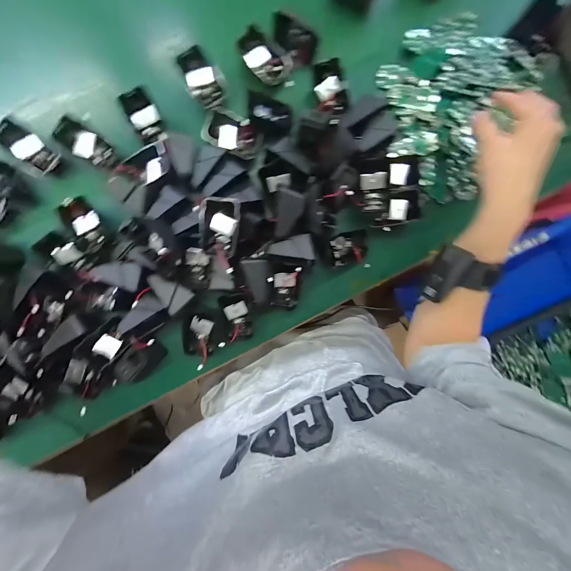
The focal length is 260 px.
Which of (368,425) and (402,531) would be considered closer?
(402,531)

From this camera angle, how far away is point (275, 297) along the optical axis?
1.210 ft

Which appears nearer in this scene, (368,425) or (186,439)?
(368,425)

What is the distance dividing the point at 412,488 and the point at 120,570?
0.217 metres

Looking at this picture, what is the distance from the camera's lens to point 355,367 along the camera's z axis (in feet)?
1.278

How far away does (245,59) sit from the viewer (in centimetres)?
36.4

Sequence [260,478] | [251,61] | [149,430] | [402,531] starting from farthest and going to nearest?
[149,430] > [251,61] > [260,478] > [402,531]

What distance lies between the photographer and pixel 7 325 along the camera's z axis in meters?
0.329

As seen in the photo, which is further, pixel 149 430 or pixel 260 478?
pixel 149 430

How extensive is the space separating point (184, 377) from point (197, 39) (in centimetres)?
71.7

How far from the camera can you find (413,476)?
0.187m

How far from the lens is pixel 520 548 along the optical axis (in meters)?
0.141

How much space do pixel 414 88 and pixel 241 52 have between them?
24.9 centimetres

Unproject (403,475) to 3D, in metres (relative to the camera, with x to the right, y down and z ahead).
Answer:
(0.086, 0.139, 0.191)

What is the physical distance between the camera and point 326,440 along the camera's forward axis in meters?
0.250

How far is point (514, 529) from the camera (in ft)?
0.483

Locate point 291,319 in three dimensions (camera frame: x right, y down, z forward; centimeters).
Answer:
(0.9, 4.9, 38.3)

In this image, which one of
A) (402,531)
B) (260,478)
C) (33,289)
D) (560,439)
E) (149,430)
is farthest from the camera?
(149,430)

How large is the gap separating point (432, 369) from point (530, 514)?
0.527ft

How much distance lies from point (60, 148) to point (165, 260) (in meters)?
0.215

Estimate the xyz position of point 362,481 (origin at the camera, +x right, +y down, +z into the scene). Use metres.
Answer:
(0.058, 0.148, 0.196)

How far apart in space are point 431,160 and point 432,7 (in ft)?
0.889

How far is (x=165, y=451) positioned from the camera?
330mm
